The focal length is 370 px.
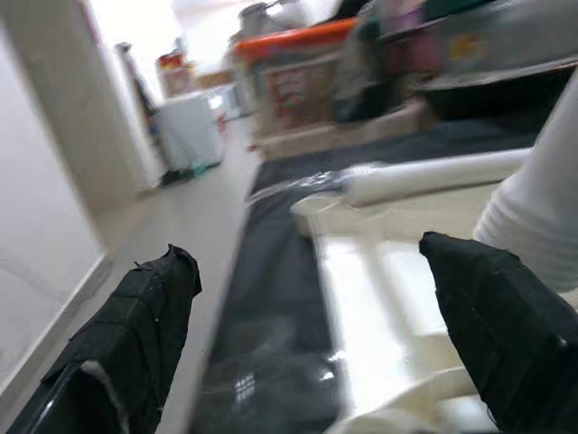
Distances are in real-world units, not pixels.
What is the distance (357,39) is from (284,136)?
348 mm

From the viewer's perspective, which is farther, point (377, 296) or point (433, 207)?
point (433, 207)

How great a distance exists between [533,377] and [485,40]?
921mm

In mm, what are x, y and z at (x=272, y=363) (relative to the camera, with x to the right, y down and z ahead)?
(-15, 115, 290)

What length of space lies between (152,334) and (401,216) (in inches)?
14.38

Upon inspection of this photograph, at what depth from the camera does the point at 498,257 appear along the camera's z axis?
0.254 ft

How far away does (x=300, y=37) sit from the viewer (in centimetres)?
102.6

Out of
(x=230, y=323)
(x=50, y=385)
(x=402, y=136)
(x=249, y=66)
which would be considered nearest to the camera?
(x=50, y=385)

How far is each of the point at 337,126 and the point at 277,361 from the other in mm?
905

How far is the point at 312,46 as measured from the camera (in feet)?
3.412

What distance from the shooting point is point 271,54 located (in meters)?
1.042

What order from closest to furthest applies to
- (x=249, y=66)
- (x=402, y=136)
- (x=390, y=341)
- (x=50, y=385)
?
(x=50, y=385), (x=390, y=341), (x=402, y=136), (x=249, y=66)

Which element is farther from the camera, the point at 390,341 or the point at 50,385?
the point at 390,341

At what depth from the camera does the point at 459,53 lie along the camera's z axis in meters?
0.880

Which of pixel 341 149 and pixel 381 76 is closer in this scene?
pixel 341 149

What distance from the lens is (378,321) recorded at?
295mm

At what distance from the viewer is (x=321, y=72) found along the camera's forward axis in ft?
3.494

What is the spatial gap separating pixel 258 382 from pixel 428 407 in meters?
0.127

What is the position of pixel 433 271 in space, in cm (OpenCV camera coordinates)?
(3.9, 1.5, 9.9)

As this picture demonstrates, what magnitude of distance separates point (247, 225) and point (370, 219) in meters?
0.204

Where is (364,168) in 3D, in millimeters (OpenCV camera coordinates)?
(88, -59, 446)

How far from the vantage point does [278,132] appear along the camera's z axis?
113.4 centimetres

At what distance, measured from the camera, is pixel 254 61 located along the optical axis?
1051 mm
